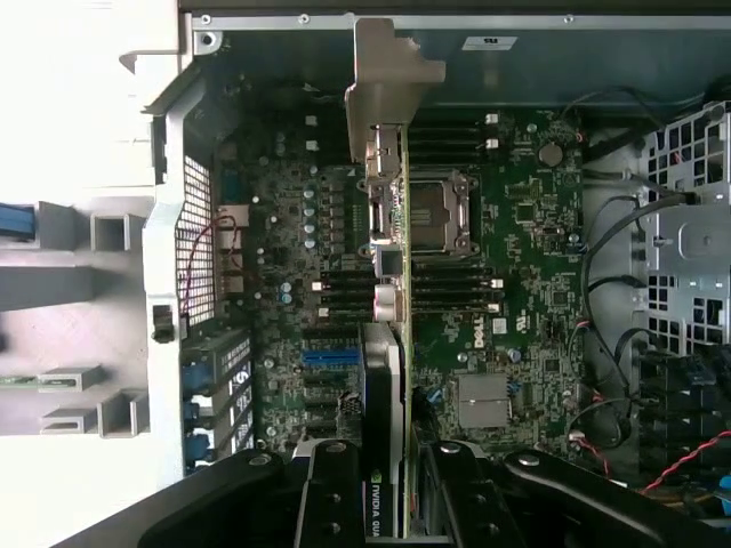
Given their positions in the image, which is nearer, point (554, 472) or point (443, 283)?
point (554, 472)

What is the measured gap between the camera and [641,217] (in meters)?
0.328

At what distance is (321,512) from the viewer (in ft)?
0.259

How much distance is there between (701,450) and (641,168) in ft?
0.782

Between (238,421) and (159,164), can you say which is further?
(238,421)

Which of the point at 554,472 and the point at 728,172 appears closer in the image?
the point at 554,472

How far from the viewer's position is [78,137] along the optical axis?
391 mm

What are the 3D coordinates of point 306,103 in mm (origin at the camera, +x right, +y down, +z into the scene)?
(-46, -142, 360)

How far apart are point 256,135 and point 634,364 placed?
1.241 feet

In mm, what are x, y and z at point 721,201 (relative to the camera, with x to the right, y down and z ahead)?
(254, -55, 317)

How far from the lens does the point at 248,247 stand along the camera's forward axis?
37.3 centimetres

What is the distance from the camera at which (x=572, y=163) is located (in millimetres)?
385

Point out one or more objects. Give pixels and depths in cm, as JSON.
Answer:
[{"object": "gpu", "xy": [387, 378], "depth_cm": 13.4}, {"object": "socket", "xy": [440, 218], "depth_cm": 37.9}]

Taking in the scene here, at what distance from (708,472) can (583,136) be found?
0.880 feet

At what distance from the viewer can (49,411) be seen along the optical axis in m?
0.392

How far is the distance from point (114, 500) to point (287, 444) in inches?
6.58

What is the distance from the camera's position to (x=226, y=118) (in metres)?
0.303

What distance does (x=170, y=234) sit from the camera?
0.228 meters
